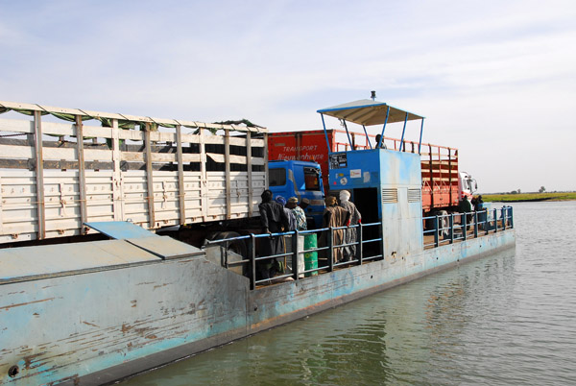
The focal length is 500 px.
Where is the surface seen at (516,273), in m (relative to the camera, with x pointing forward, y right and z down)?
(14.90, 6.79, 2.38)

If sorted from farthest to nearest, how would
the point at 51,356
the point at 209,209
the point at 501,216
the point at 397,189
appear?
1. the point at 501,216
2. the point at 397,189
3. the point at 209,209
4. the point at 51,356

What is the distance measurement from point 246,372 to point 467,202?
43.3 ft

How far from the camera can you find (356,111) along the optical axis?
42.5 ft

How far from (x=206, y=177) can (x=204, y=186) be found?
226mm

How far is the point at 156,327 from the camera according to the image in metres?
6.32

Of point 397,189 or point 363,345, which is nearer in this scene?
point 363,345

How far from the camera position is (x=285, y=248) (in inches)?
361

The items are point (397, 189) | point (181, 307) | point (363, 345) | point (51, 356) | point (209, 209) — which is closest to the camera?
point (51, 356)

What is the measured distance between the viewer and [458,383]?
641 cm

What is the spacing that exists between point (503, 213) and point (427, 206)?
14.6 ft

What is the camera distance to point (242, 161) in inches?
435

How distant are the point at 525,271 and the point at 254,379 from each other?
38.2 feet

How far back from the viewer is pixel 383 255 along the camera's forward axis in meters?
11.7

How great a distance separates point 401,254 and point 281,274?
4560 millimetres

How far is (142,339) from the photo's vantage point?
614 cm

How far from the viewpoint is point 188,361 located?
676 centimetres

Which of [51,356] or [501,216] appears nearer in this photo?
[51,356]

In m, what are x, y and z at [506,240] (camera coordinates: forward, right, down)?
(20.78, 9.04, 1.97)

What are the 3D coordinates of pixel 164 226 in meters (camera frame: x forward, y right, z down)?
(9.05, -2.22, 0.60)

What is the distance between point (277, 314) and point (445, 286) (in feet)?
19.1

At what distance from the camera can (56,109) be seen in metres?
7.46

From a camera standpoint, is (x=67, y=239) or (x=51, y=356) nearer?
(x=51, y=356)
